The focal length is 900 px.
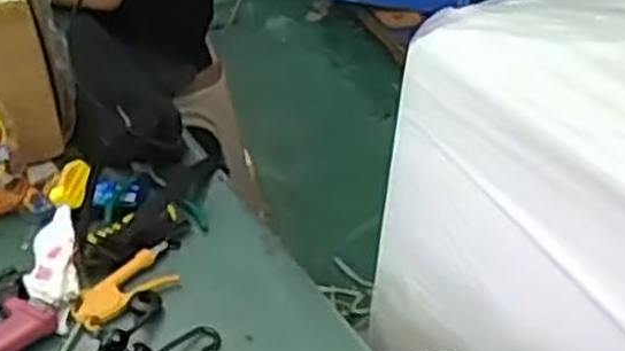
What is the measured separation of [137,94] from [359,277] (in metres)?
0.941

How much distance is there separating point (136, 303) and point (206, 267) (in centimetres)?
9.7

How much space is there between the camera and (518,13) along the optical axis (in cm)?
94.7

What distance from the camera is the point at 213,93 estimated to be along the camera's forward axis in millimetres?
1866

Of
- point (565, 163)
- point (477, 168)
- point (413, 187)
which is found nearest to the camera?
point (565, 163)

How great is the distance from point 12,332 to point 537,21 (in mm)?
646

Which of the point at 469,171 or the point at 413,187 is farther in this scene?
the point at 413,187

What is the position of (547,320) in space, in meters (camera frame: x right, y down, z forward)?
(0.238, 0.148, 0.905)

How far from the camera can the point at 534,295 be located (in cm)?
91.2

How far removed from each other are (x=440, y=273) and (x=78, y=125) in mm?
550

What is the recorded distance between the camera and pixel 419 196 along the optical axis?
3.399ft

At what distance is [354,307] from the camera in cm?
193.0

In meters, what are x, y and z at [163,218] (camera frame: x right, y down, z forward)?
(-0.183, 0.053, 1.131)

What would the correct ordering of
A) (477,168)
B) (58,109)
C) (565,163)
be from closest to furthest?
(565,163) < (477,168) < (58,109)

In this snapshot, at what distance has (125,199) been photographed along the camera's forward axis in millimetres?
1158

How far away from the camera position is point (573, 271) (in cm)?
85.3

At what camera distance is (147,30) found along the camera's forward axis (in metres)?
1.720

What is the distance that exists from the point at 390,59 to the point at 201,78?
945 millimetres

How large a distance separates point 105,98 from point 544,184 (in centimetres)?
62.6

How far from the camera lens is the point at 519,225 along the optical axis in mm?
896

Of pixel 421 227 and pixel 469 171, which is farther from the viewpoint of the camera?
pixel 421 227

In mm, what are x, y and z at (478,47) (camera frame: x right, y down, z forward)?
(167, -129, 899)
